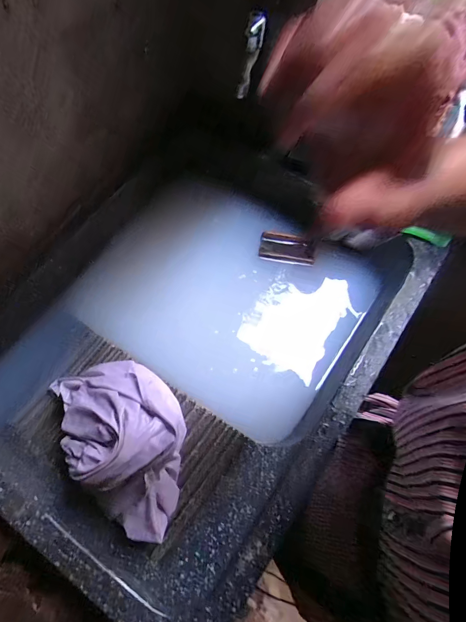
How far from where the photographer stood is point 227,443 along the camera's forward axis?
18.24 inches

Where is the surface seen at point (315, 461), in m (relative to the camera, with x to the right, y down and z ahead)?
(0.110, 0.216, 0.436)

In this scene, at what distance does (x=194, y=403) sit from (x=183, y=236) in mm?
373

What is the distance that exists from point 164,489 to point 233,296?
47.6cm

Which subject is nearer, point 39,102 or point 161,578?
point 161,578

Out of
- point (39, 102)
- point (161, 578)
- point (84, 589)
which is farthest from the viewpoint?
point (39, 102)

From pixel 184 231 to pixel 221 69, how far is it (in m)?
0.260

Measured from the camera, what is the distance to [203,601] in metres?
0.342

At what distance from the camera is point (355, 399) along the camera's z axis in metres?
0.496

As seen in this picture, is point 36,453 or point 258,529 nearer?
point 258,529

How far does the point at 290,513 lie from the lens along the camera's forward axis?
1.310 feet

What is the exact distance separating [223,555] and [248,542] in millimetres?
39

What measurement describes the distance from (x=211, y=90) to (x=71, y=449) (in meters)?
0.586

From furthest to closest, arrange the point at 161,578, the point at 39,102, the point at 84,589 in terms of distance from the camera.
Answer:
the point at 39,102
the point at 161,578
the point at 84,589

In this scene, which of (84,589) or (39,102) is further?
(39,102)

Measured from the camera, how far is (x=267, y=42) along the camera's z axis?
0.544 meters

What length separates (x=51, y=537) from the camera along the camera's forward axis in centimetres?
33.7

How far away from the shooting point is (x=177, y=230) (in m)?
0.699

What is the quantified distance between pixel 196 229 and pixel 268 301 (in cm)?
22.9

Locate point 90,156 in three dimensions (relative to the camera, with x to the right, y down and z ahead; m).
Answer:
(-0.247, -0.249, 0.555)

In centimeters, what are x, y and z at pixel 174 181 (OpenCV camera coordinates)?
(-12.3, -23.7, 65.7)

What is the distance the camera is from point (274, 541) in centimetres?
38.3

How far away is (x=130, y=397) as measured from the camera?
0.405 meters
